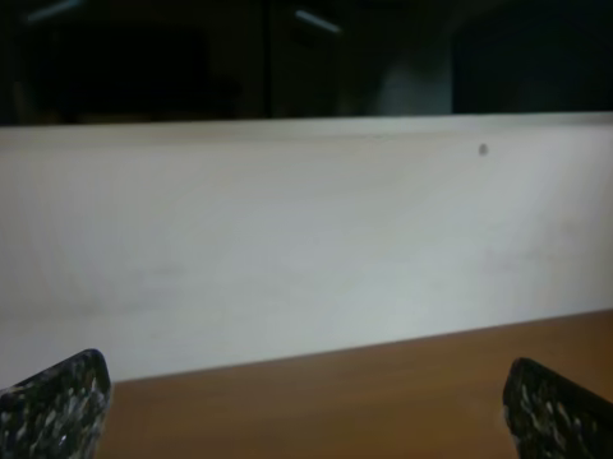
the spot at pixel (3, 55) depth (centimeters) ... 57.6
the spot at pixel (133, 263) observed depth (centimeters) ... 61.4
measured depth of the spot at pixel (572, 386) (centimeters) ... 7.6
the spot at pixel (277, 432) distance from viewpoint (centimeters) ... 51.8
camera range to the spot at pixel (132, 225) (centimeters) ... 60.3
